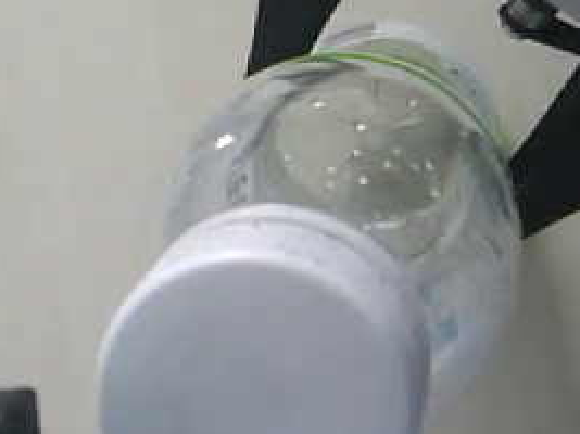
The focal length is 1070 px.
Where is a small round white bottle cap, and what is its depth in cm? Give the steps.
Pixel: (266, 356)
Edges: (101, 383), (426, 383)
Span in the image = 426 - 101 = 325 px
True span ~ 3.7 cm
Depth = focal length * true span / span in the image = 1070 * 3.7 / 325 = 12.2 cm
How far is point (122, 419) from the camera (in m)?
0.121
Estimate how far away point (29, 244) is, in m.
0.416
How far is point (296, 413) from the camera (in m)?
0.117
